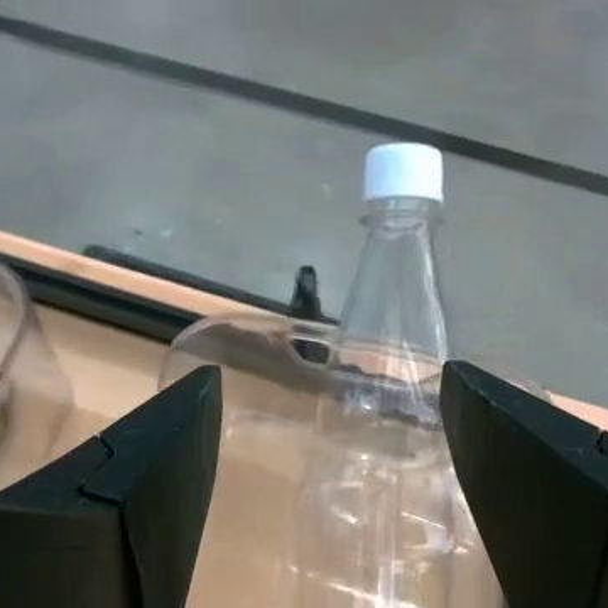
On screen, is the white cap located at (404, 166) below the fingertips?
No.
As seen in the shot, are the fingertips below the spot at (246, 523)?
No.
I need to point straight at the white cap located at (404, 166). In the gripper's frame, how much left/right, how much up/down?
3.1cm to the right / 3.0cm up.
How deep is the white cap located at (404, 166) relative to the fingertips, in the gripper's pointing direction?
11.3cm.
